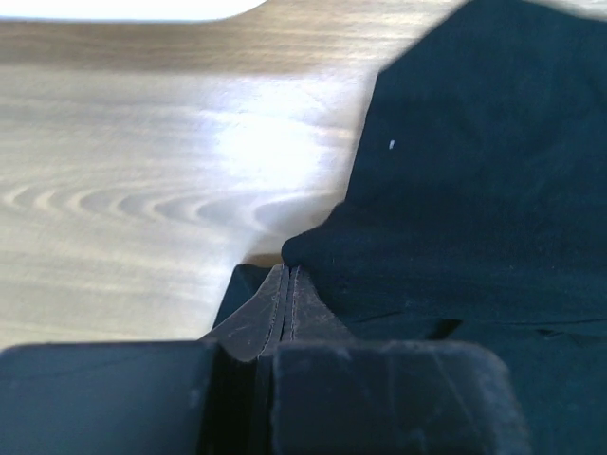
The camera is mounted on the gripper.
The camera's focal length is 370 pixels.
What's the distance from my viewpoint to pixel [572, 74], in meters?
0.18 meters
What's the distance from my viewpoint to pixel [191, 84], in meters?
0.21 meters
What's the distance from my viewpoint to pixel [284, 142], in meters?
0.21 meters
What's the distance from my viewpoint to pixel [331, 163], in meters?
0.21 meters
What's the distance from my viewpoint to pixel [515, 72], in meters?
0.19 meters
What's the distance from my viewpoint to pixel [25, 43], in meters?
0.21 meters
